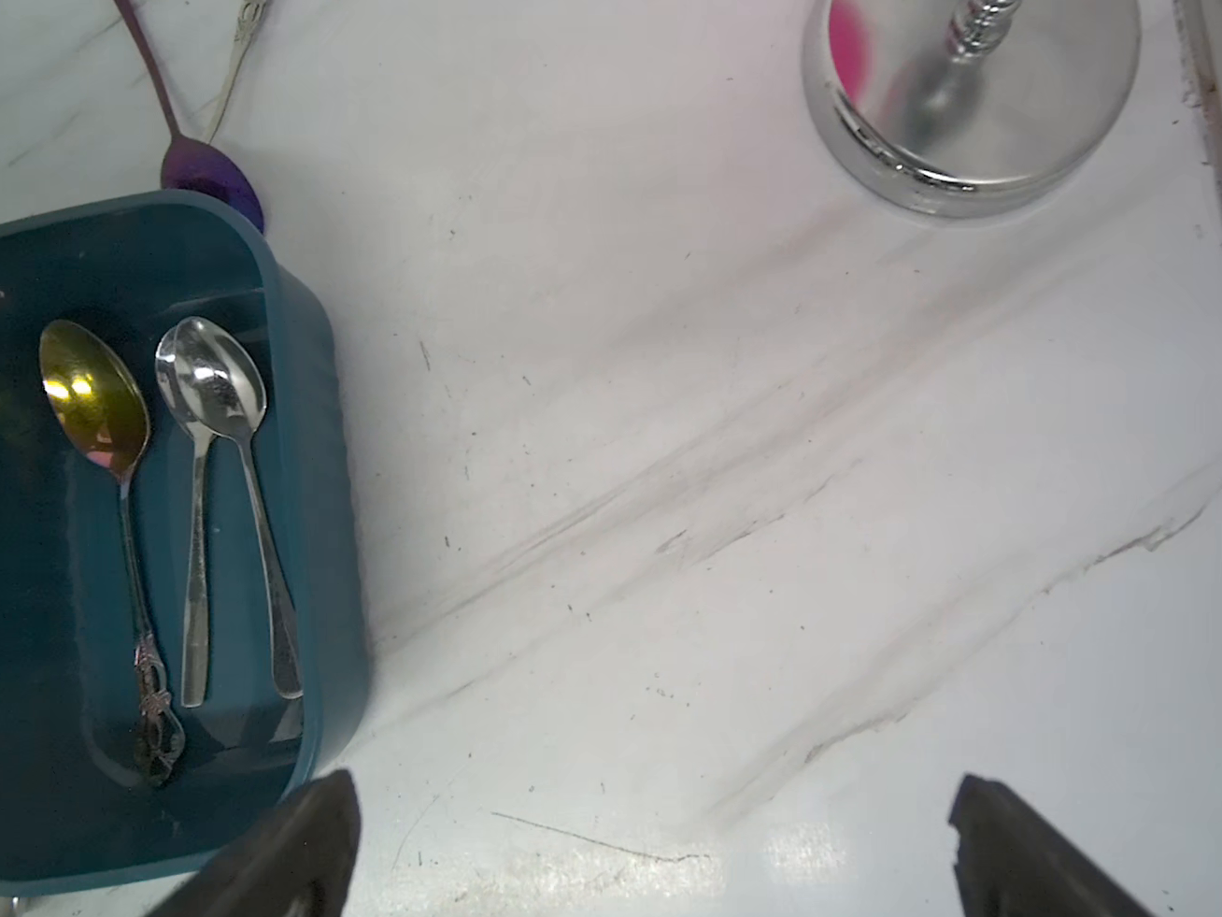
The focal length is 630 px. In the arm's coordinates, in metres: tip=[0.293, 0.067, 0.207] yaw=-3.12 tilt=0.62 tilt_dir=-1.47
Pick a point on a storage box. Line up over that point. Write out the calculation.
Storage box: at (325, 478)
Going straight down, the gripper lands at: (676, 643)
Gap right in the picture ≈ -0.151 m
Gap up in the picture ≈ 0.066 m
Picture right, in the arm's axes = (cos(yaw), sin(yaw)) = (cos(-3.12), sin(-3.12)) = (-1.000, -0.022)
Picture up, in the arm's axes = (-sin(yaw), cos(yaw)) = (0.022, -1.000)
Move = gap right × picture right + gap up × picture up = -0.151 × (-1.000, -0.022) + 0.066 × (0.022, -1.000) = (0.152, -0.063) m
New position = tip + move = (0.293, 0.067) + (0.152, -0.063) = (0.445, 0.004) m
Distance to move = √(0.152² + (-0.063)²) = 0.165 m
Lined up before the move (within 0.02 m)? 0.165 ≥ 0.02, so no
